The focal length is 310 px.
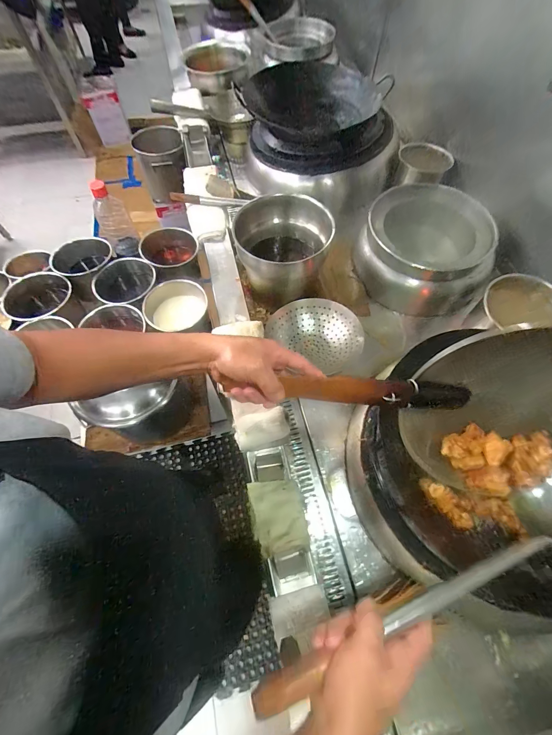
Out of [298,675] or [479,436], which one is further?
[479,436]

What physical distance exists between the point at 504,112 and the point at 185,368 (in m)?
1.178

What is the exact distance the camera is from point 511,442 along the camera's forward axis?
48.8 centimetres

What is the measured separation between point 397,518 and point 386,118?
1.149 m

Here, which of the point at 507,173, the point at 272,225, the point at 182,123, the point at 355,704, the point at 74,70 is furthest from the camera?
the point at 74,70

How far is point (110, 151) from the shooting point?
2.122m

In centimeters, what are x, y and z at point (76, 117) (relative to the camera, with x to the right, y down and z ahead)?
(-130.3, -163.5, 204.2)

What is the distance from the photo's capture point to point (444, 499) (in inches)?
19.47

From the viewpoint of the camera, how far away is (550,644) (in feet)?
1.852

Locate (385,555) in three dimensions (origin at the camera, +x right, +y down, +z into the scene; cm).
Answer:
(21.5, 36.7, 61.1)

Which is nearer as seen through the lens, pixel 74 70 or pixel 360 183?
pixel 360 183

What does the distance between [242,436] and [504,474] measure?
430 mm

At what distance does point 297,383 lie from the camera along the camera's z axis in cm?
43.5

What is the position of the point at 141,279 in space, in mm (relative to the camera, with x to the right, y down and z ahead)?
(-392, -258, 913)

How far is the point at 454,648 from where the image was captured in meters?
0.556

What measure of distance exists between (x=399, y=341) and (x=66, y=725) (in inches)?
35.51

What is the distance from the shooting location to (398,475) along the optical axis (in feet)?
1.830

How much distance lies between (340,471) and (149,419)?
815 millimetres

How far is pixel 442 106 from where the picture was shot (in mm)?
1079

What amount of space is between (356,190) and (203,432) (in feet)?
3.459

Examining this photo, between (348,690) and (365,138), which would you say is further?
(365,138)

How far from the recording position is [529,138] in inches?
35.41

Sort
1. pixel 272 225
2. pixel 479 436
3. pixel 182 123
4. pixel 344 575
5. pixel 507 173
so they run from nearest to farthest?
pixel 479 436
pixel 344 575
pixel 272 225
pixel 507 173
pixel 182 123
